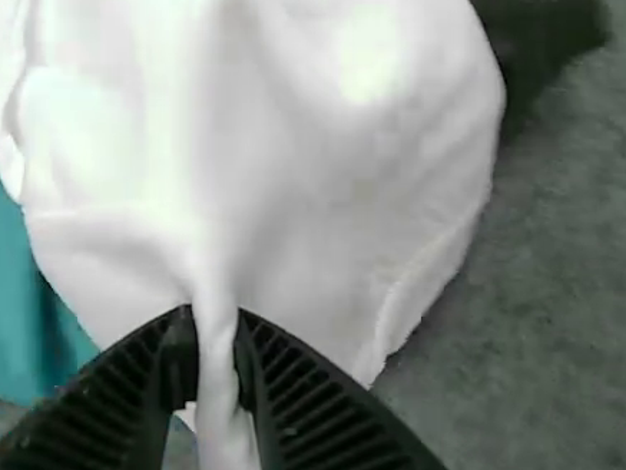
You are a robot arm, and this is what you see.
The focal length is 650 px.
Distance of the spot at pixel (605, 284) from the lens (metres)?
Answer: 0.269m.
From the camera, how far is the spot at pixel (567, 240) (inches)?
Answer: 10.5in or so.
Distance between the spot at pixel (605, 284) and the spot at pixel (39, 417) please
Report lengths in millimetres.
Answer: Straight line: 234mm.
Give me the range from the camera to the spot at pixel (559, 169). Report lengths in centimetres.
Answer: Estimated at 26.5cm.
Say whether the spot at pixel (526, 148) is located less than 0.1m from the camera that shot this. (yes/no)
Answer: no
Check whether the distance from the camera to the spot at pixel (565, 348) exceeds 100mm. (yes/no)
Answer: yes
